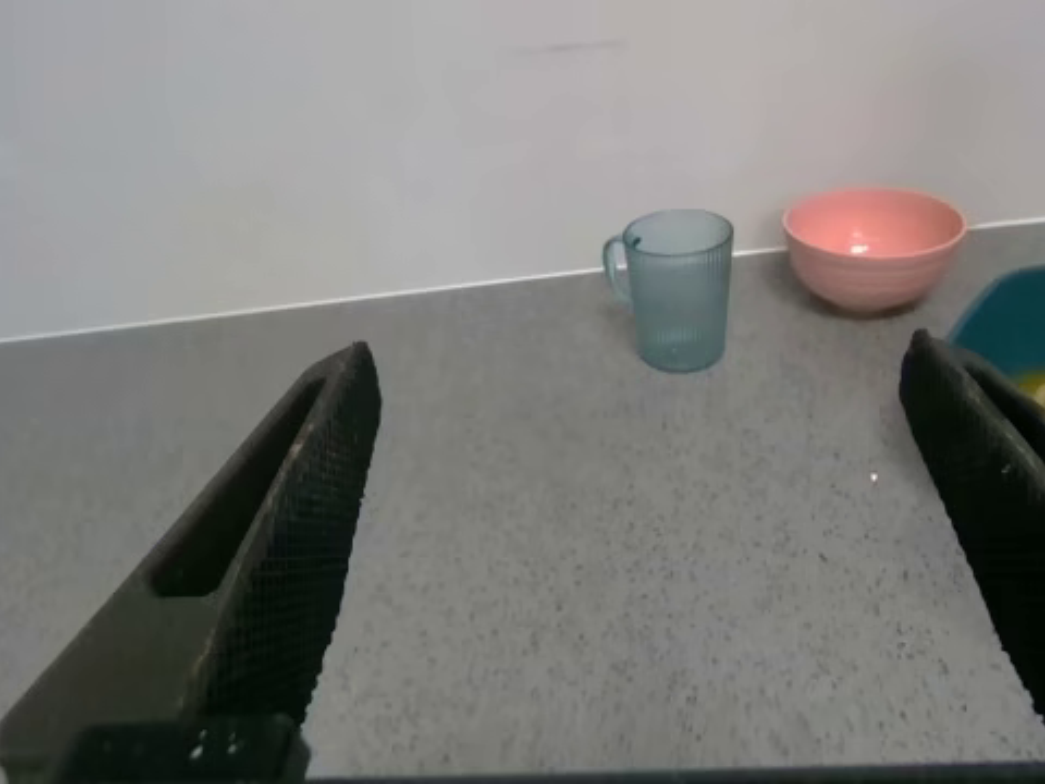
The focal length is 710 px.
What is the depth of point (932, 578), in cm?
39.0
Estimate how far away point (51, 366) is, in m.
0.713
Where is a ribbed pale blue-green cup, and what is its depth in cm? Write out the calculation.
Pixel: (671, 286)
Endpoints: (668, 212), (668, 371)
Size in pixels = 371 − 212 = 159 px
Real size ≈ 13.0 cm
Depth = focal length × real size ÷ size in pixels = 710 × 13.0 ÷ 159 = 58.1 cm
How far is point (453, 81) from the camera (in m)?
0.638
